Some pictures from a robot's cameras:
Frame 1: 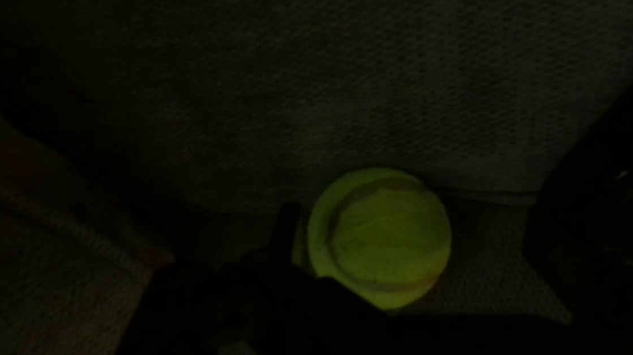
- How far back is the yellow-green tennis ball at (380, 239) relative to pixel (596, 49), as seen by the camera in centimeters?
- 3.2 centimeters
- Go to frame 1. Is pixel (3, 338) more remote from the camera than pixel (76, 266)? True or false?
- false
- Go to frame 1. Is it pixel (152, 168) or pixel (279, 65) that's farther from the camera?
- pixel (152, 168)
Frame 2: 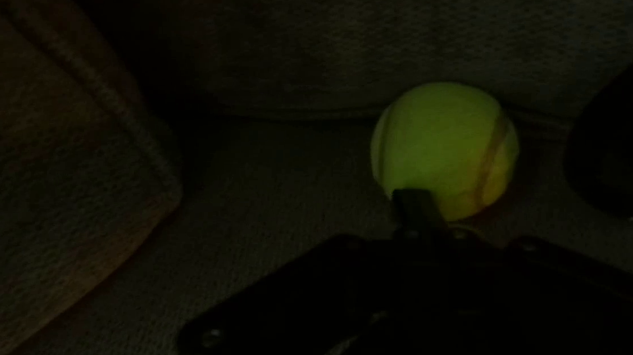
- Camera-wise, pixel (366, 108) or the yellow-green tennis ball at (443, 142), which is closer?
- the yellow-green tennis ball at (443, 142)
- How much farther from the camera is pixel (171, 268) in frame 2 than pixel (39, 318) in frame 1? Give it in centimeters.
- 3.4 centimeters
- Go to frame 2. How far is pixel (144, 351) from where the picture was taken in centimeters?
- 16.3 centimeters
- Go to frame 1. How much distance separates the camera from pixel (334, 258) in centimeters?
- 16.7 centimeters
